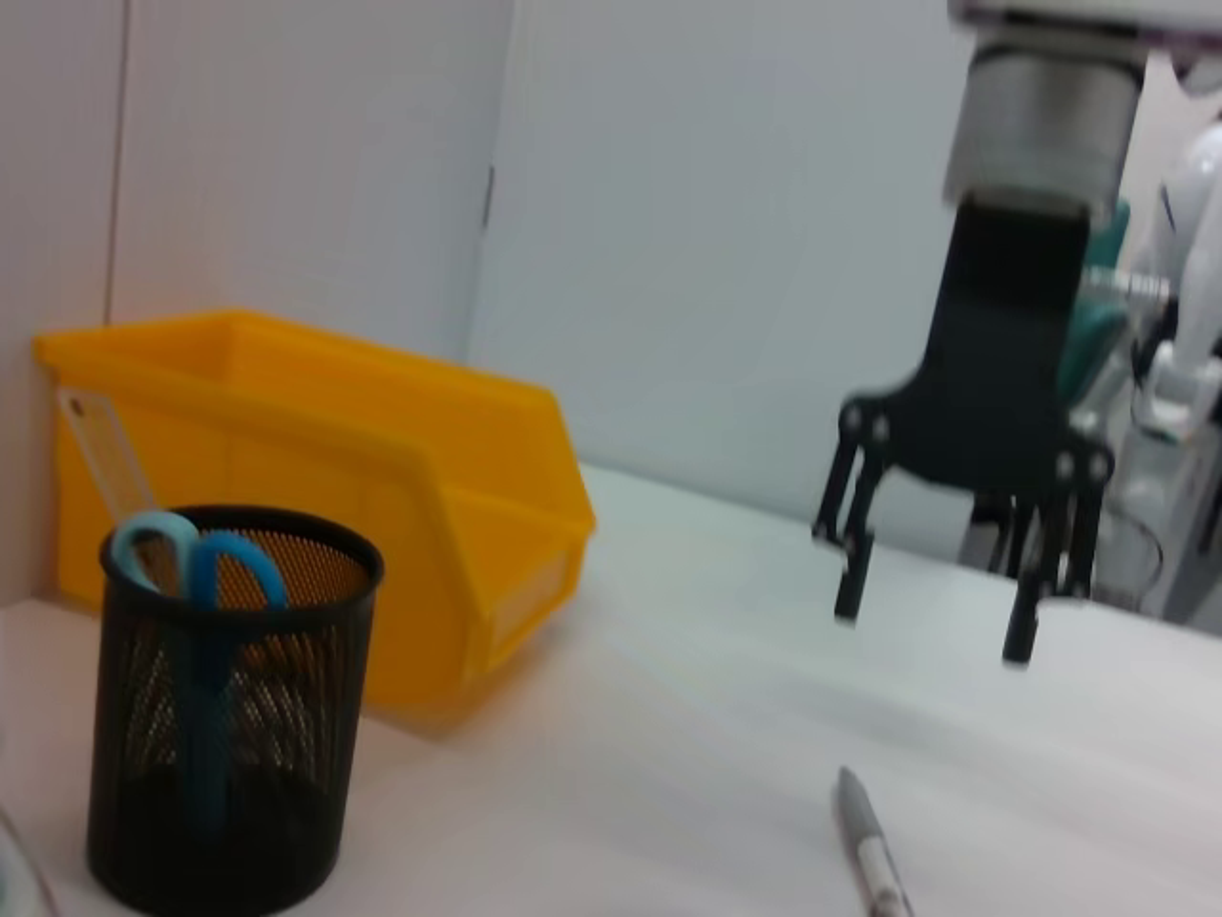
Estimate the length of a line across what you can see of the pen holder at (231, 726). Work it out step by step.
Real size: about 7.6 cm
Opposite edges: (96, 706), (357, 718)
Size in the image = sqrt((357 - 96)^2 + (718 - 706)^2) = 261 px
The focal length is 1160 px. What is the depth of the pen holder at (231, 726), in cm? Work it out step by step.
Distance = focal length * real size / size in the image = 1160 * 7.6 / 261 = 33.8 cm
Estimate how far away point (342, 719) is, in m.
0.362
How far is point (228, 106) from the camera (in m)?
0.570
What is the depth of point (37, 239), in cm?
47.8
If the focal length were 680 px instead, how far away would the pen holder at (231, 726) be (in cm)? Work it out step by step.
Distance = focal length * real size / size in the image = 680 * 7.6 / 261 = 19.8 cm
